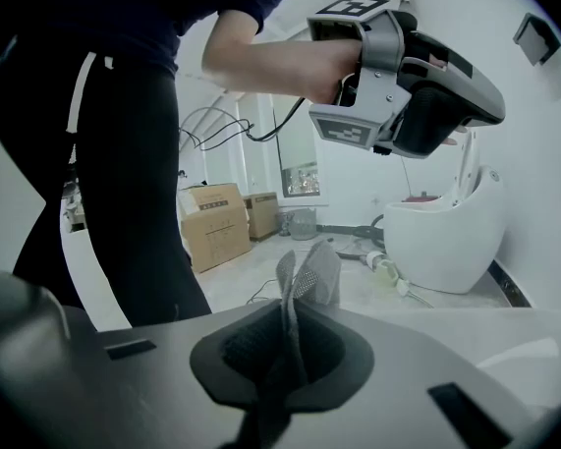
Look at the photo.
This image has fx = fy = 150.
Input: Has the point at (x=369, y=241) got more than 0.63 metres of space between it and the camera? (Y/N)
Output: Y
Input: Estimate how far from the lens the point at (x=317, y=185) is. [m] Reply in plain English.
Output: From the viewpoint of this photo, the point at (x=317, y=185) is 2.019 metres away.
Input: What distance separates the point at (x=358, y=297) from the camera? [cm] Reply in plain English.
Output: The point at (x=358, y=297) has a depth from the camera of 70.1 centimetres.
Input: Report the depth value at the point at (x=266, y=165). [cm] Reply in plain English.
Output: From the lens, the point at (x=266, y=165) is about 257.7 centimetres away.
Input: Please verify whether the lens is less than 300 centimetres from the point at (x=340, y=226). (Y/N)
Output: Y
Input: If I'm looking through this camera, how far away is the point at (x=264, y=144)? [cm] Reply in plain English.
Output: Seen from the camera, the point at (x=264, y=144) lies at a depth of 253.4 centimetres.
